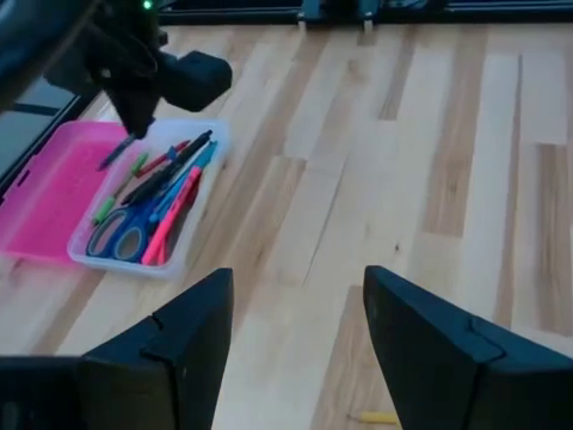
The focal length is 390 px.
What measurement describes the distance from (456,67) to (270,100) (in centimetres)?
25.4

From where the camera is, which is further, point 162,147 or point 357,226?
point 162,147

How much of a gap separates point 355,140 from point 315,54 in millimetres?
200

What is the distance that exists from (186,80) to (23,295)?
0.321 metres

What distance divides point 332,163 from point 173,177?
19.3cm

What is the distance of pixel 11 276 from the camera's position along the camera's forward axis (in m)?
0.443

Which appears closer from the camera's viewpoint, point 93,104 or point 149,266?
point 149,266

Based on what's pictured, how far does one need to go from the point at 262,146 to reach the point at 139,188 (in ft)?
0.533

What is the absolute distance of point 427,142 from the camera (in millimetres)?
460

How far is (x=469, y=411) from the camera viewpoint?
0.062m

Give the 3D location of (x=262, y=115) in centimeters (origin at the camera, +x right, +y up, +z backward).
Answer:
(-3.5, 13.8, -53.7)

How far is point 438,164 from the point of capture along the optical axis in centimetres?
43.9

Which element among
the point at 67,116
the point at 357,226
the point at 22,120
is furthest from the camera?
the point at 22,120

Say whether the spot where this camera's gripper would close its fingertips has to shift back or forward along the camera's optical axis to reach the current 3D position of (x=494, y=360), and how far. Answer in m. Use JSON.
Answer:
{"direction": "back", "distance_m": 0.050}

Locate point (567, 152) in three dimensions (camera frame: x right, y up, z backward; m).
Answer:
(0.296, 0.066, -0.421)

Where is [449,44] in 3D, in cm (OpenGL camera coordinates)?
(23.0, 24.1, -56.0)

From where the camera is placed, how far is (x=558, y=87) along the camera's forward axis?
47.8 cm

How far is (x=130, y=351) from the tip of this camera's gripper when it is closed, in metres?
0.058

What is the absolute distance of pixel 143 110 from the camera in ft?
1.190

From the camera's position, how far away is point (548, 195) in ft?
1.296

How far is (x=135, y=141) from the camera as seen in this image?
50.4cm

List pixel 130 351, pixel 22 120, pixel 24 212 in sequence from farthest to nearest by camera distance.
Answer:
pixel 22 120, pixel 24 212, pixel 130 351

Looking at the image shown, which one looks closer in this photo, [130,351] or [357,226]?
[130,351]

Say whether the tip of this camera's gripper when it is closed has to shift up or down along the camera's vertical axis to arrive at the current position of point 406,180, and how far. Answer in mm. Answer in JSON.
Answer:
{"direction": "up", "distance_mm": 58}

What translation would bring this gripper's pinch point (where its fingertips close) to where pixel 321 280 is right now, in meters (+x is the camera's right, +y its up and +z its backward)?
(0.030, -0.043, -0.269)

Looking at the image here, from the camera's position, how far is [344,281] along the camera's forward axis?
37.5cm

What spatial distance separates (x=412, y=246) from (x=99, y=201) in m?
0.351
